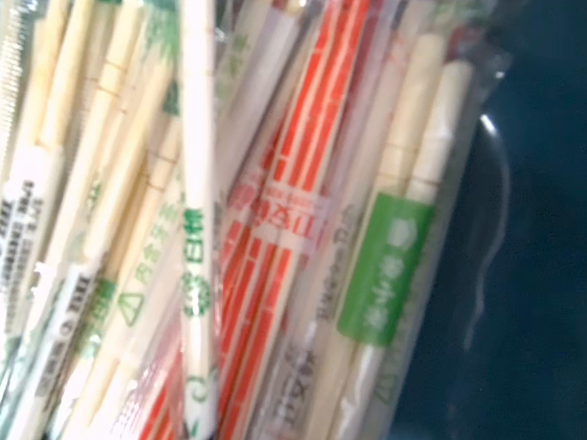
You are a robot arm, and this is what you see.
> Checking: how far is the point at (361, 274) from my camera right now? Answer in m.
0.105 metres
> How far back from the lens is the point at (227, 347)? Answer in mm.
101 millimetres
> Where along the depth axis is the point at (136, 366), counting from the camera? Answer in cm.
9.7 centimetres
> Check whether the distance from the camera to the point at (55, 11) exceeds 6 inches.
no
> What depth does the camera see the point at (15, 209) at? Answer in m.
0.089 metres
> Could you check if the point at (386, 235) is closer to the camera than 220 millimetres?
yes
